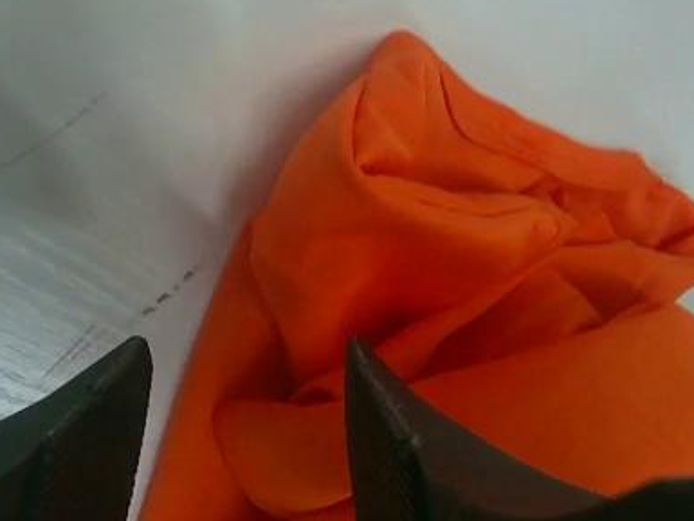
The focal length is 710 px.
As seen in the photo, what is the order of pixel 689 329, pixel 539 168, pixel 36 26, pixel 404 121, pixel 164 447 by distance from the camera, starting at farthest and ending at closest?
pixel 539 168 > pixel 689 329 > pixel 164 447 > pixel 404 121 > pixel 36 26

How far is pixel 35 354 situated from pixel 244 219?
63mm

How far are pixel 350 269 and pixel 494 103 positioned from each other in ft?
0.280

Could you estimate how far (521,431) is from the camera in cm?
18.8

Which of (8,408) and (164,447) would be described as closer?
(8,408)

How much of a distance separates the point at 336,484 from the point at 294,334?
4.1cm

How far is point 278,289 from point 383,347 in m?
0.052

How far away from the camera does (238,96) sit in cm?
16.9

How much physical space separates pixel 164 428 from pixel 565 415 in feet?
0.365

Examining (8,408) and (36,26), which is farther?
(8,408)

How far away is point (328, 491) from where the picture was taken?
18.8cm

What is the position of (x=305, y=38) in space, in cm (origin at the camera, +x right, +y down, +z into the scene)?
(-1.0, -5.4, 17.4)

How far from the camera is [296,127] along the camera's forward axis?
0.604ft

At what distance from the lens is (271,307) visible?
176 mm

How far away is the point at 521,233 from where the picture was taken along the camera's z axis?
193mm

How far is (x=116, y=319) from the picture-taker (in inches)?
6.90

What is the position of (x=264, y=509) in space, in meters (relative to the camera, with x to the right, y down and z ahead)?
(-0.024, 0.073, 0.205)

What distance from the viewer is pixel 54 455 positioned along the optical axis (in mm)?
83

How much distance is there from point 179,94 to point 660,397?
0.152 m

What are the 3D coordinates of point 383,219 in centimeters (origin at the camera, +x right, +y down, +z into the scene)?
(0.7, -0.9, 15.5)

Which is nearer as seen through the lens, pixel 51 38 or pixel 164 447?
pixel 51 38

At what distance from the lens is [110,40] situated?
144mm

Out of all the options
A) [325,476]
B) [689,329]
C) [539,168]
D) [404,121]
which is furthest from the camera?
[539,168]
